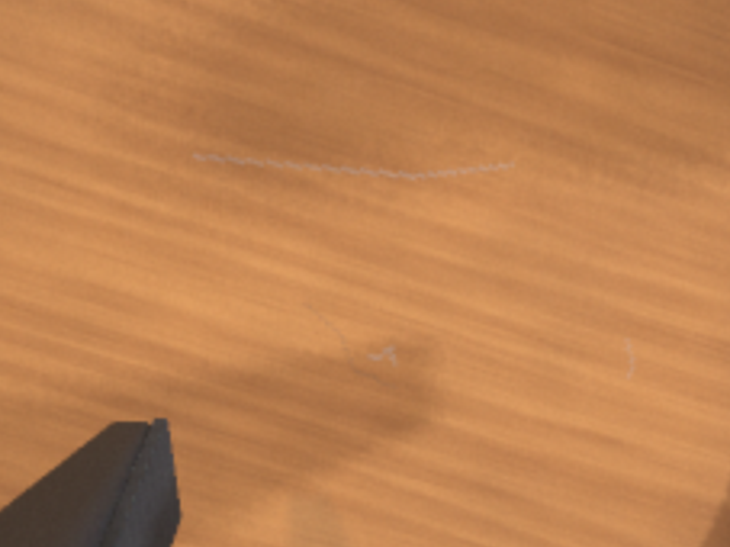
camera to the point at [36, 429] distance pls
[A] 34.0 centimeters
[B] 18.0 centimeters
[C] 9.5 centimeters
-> B
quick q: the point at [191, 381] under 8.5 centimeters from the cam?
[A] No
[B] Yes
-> A
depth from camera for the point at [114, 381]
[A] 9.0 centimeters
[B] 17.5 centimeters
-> B
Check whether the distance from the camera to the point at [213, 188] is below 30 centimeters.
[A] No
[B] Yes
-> B
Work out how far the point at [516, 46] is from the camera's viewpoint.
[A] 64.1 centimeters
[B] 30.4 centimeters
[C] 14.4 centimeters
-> C
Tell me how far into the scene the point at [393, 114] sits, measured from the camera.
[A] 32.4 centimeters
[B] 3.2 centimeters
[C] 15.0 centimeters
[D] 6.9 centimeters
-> C
